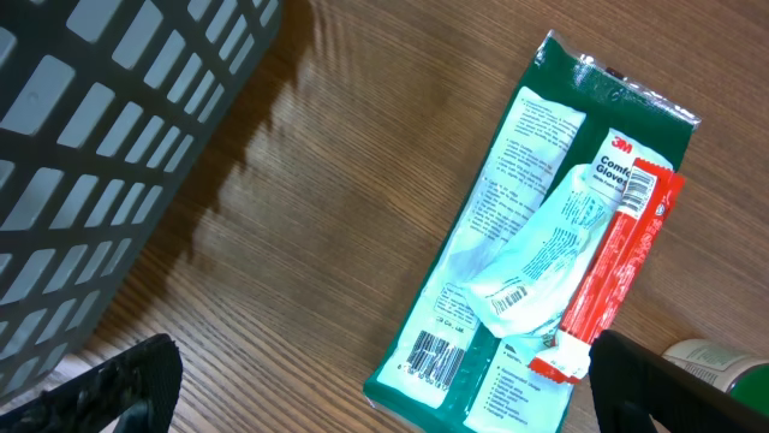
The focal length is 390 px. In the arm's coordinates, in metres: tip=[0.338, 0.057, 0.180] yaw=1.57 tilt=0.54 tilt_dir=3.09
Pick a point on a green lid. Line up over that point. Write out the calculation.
Green lid: at (749, 392)
Where the gripper would land: (376, 282)
Offset right in the picture ≈ 0.221 m
Offset up in the picture ≈ -0.057 m
Picture right, in the arm's axes = (cos(yaw), sin(yaw)) = (cos(1.57), sin(1.57)) = (0.001, 1.000)
Picture up, in the arm's axes = (-sin(yaw), cos(yaw)) = (-1.000, 0.001)
Move = offset right × picture right + offset up × picture up = 0.221 × (0.001, 1.000) + (-0.057) × (-1.000, 0.001) = (0.057, 0.221) m
Target = tip + move = (0.338, 0.057) + (0.057, 0.221) = (0.395, 0.278) m
Length of the move = √(0.057² + 0.221²) = 0.228 m
Lined up before moving (within 0.02 m)? 0.228 ≥ 0.02, so no
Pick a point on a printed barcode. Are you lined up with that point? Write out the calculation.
Printed barcode: at (434, 361)
Where the gripper would land: (376, 282)
Offset right in the picture ≈ 0.041 m
Offset up in the picture ≈ -0.053 m
Picture right, in the arm's axes = (cos(yaw), sin(yaw)) = (cos(1.57), sin(1.57)) = (0.001, 1.000)
Picture up, in the arm's axes = (-sin(yaw), cos(yaw)) = (-1.000, 0.001)
Move = offset right × picture right + offset up × picture up = 0.041 × (0.001, 1.000) + (-0.053) × (-1.000, 0.001) = (0.053, 0.041) m
Target = tip + move = (0.338, 0.057) + (0.053, 0.041) = (0.391, 0.098) m
Length of the move = √(0.053² + 0.041²) = 0.067 m
Lined up (within 0.02 m)? 0.067 ≥ 0.02, so no
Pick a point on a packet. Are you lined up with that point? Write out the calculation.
Packet: at (561, 362)
Where the gripper would land: (376, 282)
Offset right in the picture ≈ 0.116 m
Offset up in the picture ≈ -0.044 m
Picture right, in the arm's axes = (cos(yaw), sin(yaw)) = (cos(1.57), sin(1.57)) = (0.001, 1.000)
Picture up, in the arm's axes = (-sin(yaw), cos(yaw)) = (-1.000, 0.001)
Move = offset right × picture right + offset up × picture up = 0.116 × (0.001, 1.000) + (-0.044) × (-1.000, 0.001) = (0.044, 0.116) m
Target = tip + move = (0.338, 0.057) + (0.044, 0.116) = (0.382, 0.173) m
Length of the move = √(0.044² + 0.116²) = 0.124 m
Lined up (within 0.02 m)? 0.124 ≥ 0.02, so no
